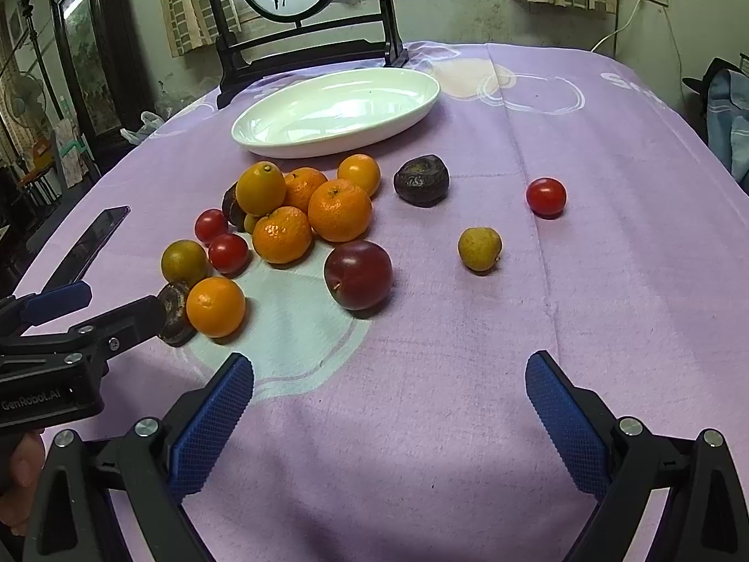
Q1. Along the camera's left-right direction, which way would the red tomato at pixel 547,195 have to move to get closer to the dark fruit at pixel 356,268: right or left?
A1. left

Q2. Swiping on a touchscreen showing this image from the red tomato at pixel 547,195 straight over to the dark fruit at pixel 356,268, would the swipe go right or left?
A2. left

